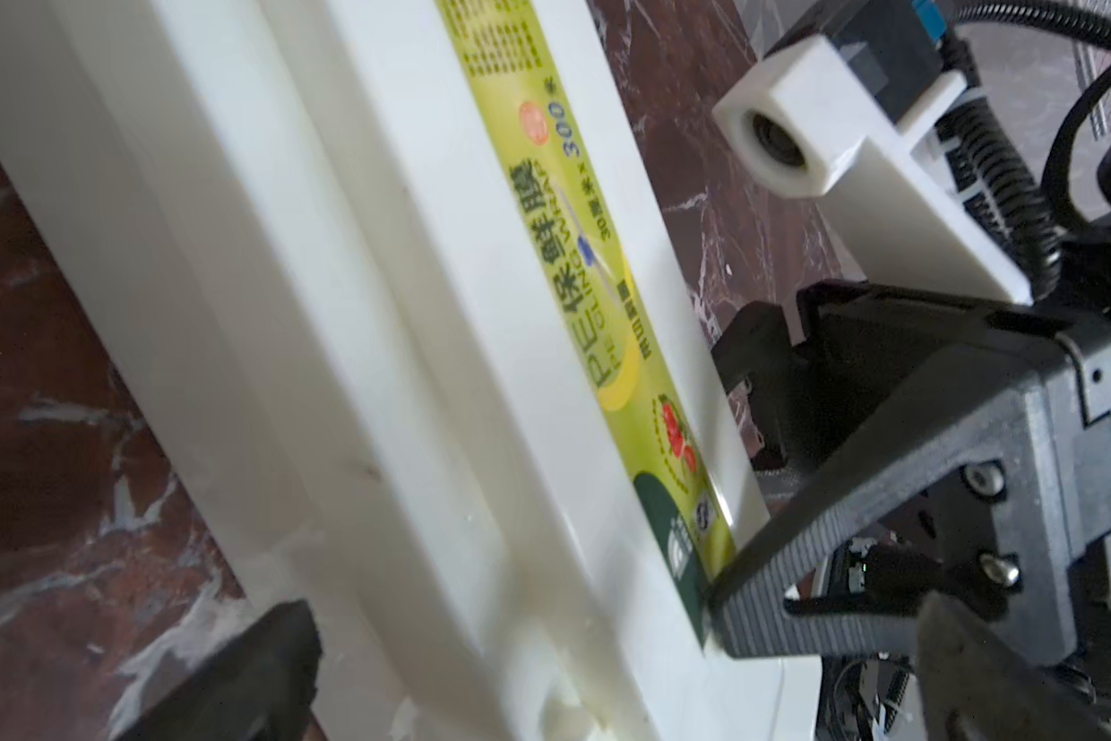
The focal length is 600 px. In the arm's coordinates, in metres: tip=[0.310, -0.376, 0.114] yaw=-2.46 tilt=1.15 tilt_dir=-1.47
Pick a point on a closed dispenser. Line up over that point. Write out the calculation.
Closed dispenser: pixel (202, 110)
Where the gripper would land: (570, 627)
Offset right in the image ≈ -0.067 m
Offset up in the image ≈ 0.060 m
Image right, in the arm's axes = (cos(yaw), sin(yaw)) = (cos(-2.46), sin(-2.46)) = (-0.777, -0.630)
Image up, in the arm's axes = (-sin(yaw), cos(yaw)) = (0.630, -0.777)
Move = offset right * image right + offset up * image up = -0.067 * (-0.777, -0.630) + 0.060 * (0.630, -0.777) = (0.090, -0.004) m
New position = tip + move = (0.310, -0.376) + (0.090, -0.004) = (0.400, -0.380) m
Distance to move = sqrt(0.090^2 + (-0.004)^2) = 0.090 m
Lined up before moving (within 0.02 m)? 0.090 >= 0.02, so no
